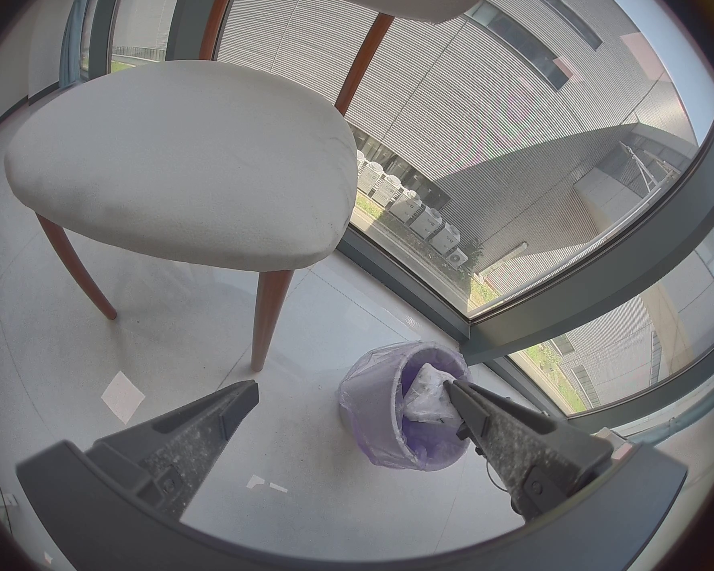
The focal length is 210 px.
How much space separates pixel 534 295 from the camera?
578mm

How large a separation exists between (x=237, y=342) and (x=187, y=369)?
0.419ft

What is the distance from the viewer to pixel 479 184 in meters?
0.49

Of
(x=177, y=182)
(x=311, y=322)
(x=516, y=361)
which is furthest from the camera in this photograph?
(x=516, y=361)

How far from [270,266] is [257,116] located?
121 millimetres

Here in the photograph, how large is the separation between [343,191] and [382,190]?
21.01 inches

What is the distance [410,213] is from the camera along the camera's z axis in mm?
629

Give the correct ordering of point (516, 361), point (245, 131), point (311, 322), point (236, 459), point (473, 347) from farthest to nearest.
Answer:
point (516, 361) > point (473, 347) > point (311, 322) > point (236, 459) > point (245, 131)

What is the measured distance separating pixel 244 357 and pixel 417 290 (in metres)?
0.58

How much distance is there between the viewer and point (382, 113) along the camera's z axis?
458mm

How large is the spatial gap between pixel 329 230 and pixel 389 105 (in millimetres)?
550

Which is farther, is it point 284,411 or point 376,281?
point 376,281

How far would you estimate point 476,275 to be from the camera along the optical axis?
674 millimetres

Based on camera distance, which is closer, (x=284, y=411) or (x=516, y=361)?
(x=284, y=411)

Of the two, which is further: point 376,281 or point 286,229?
point 376,281

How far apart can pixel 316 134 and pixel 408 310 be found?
0.66m

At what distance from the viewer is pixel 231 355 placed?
40.5cm

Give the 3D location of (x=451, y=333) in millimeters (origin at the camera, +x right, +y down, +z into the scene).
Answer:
(370, 188, 771)

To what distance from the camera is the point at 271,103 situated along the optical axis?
0.442 feet

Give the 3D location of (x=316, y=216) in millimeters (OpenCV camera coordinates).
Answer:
(-23, -39, 113)

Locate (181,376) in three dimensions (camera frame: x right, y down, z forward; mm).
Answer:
(-364, 192, 328)

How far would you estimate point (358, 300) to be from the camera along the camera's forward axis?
25.45 inches

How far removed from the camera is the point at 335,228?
0.403 feet
